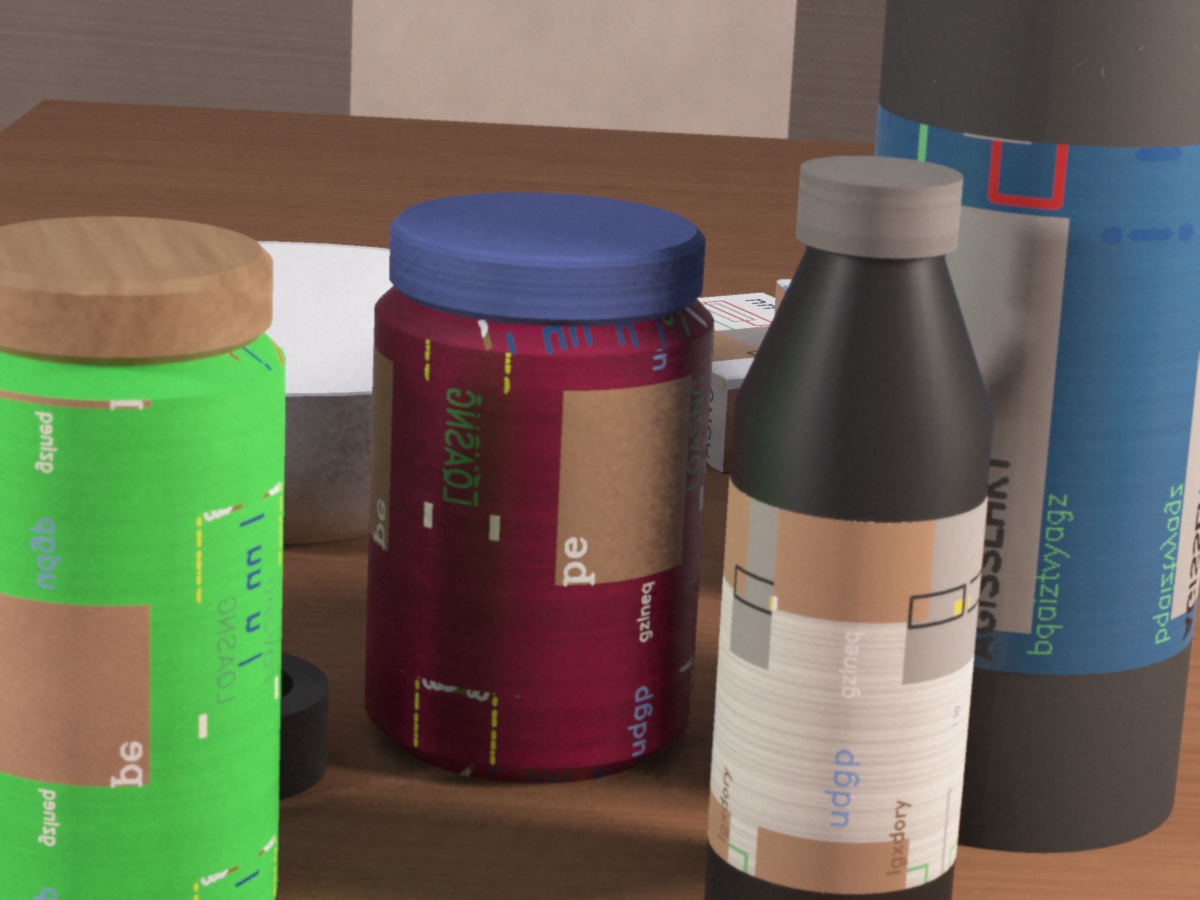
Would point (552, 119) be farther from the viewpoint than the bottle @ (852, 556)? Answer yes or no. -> Yes.
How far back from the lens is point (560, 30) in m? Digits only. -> 2.176
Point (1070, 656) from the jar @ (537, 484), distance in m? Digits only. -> 0.116
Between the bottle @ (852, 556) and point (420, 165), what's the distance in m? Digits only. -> 0.787
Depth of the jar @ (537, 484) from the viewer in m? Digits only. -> 0.612
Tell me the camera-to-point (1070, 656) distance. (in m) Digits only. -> 0.602
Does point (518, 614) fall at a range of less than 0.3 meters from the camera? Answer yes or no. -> No.
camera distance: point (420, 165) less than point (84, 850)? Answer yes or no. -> No.
